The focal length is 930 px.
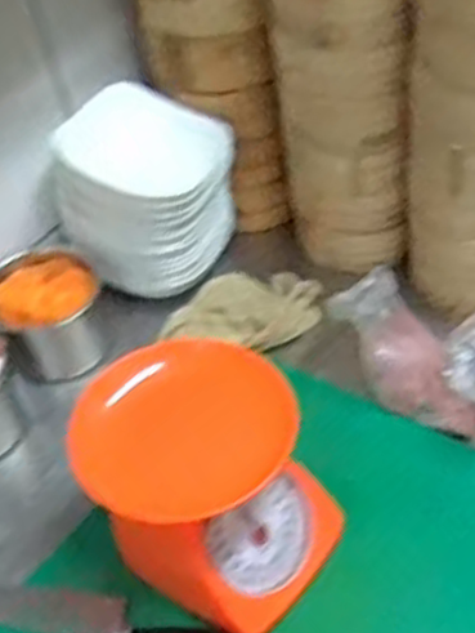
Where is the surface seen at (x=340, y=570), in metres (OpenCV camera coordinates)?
(0.102, 0.251, 0.901)

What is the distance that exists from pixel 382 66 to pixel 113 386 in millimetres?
417

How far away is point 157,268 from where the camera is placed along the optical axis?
1063mm

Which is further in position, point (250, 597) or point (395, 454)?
point (395, 454)

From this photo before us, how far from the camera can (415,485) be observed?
0.887 m

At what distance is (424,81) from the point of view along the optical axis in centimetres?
88.4

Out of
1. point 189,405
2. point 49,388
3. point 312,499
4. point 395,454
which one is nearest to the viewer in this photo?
point 189,405

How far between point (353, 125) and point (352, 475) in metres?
0.362

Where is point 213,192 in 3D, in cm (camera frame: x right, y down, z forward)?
(-2.6, -13.6, 107.2)

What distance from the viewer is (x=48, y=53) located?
103.1 centimetres

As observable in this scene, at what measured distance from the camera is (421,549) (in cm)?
87.1

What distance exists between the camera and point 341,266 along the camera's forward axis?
1119mm

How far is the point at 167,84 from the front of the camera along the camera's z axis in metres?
1.083

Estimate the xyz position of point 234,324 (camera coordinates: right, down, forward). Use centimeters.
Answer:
(-0.2, 1.0, 102.7)

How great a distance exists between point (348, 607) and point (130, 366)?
1.121ft

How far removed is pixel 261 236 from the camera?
3.821ft

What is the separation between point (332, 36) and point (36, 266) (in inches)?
15.69

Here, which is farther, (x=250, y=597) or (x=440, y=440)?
(x=440, y=440)

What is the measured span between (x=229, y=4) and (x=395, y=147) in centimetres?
22.2

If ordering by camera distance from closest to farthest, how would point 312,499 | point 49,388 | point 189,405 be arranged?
point 189,405 → point 312,499 → point 49,388

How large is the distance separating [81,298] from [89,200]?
10.4 cm

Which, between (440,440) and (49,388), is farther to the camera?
(49,388)

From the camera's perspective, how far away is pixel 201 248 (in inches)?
43.22
